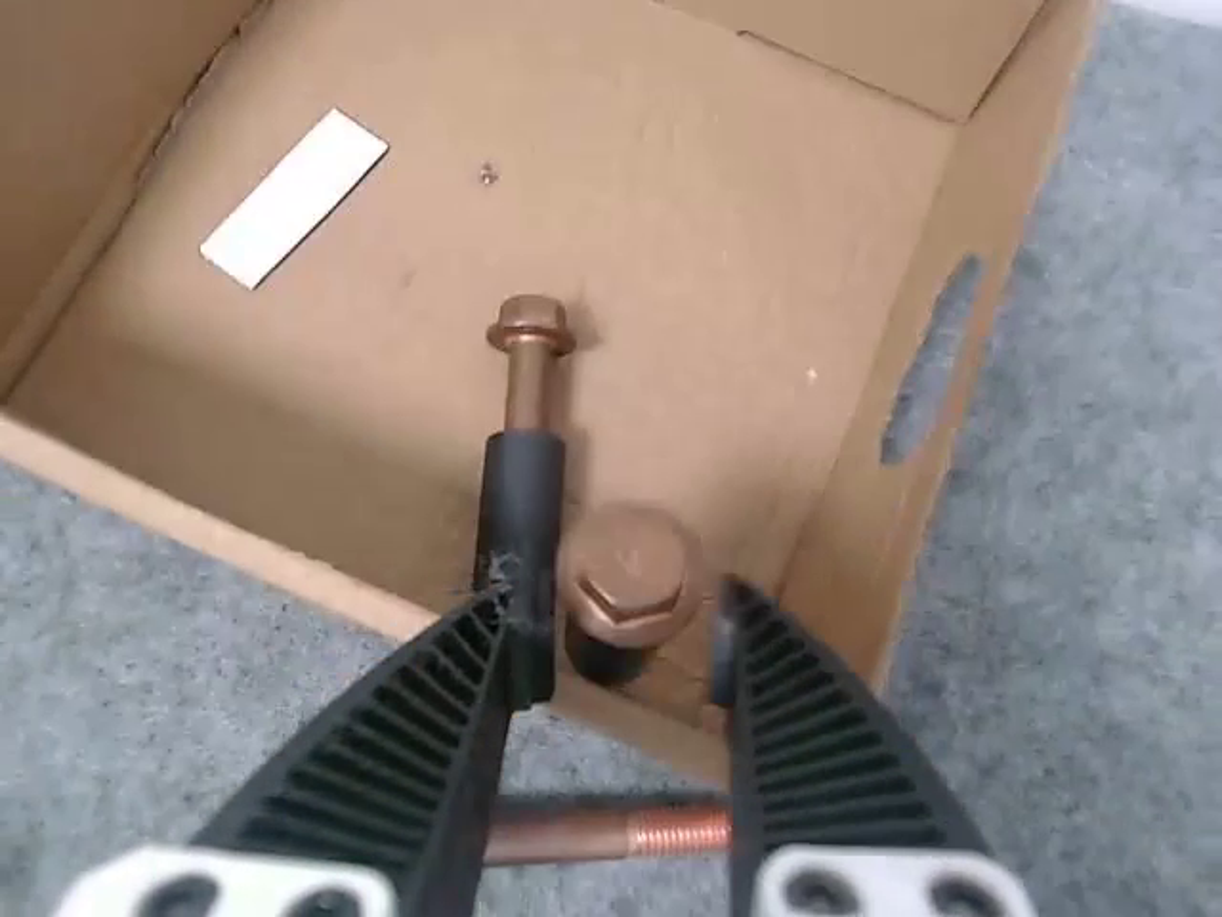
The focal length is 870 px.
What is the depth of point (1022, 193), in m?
0.167
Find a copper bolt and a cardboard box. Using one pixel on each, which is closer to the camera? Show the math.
Copper bolt: at (531, 333), depth ≈ 19.6 cm
Cardboard box: at (749, 220), depth ≈ 22.5 cm
Depths: 19.6 < 22.5
Answer: copper bolt
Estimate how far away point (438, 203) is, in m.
0.218
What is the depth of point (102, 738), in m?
0.180
